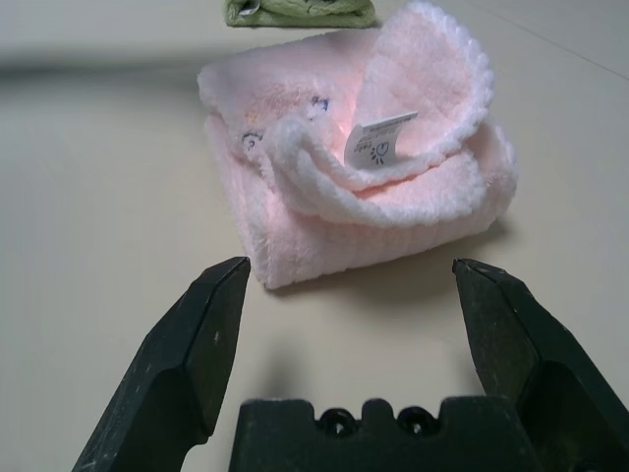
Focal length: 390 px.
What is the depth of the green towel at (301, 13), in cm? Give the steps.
Real span ≈ 16.9 cm
Edge pixels: (224, 13), (374, 13)
Apparent span = 374 - 224 = 150 px
Depth = focal length × real span / apparent span = 390 × 16.9 / 150 = 43.9 cm
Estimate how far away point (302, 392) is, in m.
0.147
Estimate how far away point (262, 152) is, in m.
0.192
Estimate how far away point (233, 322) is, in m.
0.108
